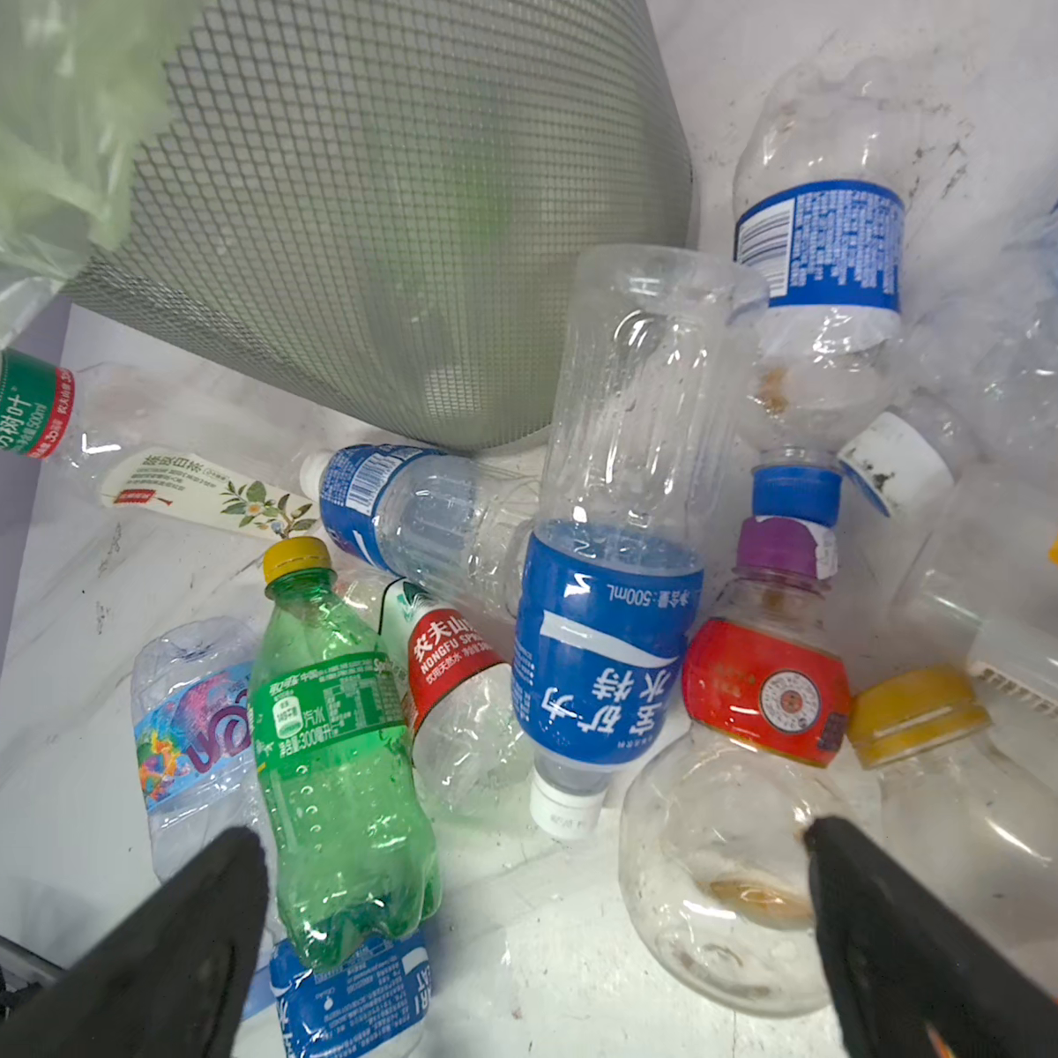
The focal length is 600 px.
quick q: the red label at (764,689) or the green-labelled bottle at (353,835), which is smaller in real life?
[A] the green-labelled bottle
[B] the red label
B
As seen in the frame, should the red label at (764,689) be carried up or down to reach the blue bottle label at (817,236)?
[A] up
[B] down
A
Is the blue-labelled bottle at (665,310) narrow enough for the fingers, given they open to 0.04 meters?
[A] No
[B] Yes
A
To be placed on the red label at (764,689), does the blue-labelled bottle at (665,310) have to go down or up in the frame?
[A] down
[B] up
A
